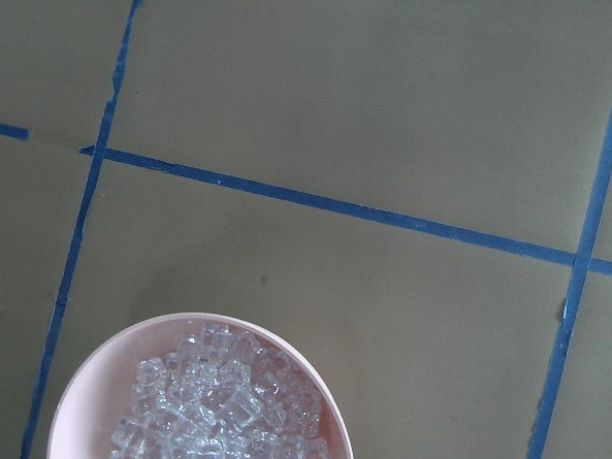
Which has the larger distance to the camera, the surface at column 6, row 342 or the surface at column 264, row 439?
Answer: the surface at column 6, row 342
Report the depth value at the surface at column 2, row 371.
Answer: about 0.423 m
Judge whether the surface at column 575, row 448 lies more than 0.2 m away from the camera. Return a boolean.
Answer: true
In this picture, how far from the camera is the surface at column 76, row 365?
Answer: about 0.413 m
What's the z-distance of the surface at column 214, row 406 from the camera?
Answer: about 0.351 m
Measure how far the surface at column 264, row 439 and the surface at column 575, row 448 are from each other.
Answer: about 0.231 m
